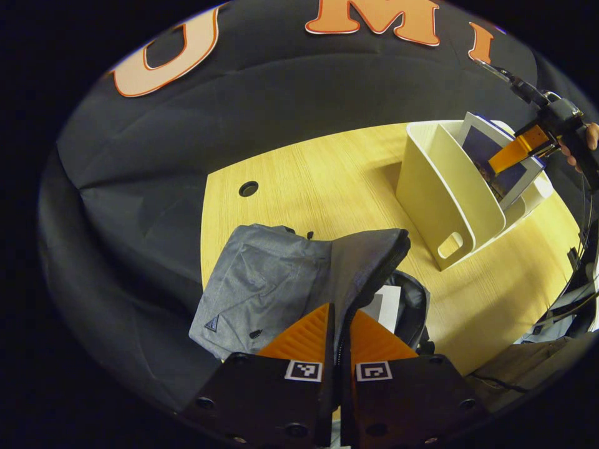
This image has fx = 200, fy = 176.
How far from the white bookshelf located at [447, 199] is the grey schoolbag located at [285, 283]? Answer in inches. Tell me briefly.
About 11.8 inches apart.
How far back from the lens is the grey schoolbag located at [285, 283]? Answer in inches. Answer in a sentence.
The depth is 12.8 inches.
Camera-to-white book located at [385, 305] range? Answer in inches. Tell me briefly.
About 10.7 inches.
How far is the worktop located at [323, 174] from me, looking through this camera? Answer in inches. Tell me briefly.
19.5 inches, roughly.
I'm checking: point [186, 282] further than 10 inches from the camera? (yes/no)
Yes
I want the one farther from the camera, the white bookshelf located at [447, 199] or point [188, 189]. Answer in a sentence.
Point [188, 189] is the more distant one.
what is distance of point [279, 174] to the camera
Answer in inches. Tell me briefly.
Looks like 21.1 inches.
